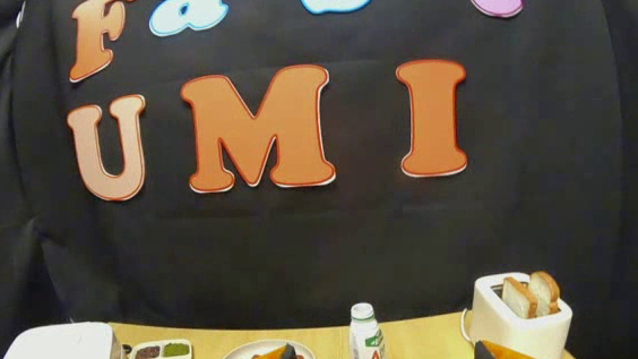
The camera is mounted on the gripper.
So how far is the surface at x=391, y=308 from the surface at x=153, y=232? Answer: 0.665 m
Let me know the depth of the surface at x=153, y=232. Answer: 0.895 m
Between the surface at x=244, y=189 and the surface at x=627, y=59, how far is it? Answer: 1.082 m
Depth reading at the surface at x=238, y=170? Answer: 0.841 m
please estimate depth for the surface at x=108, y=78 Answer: 0.828 m
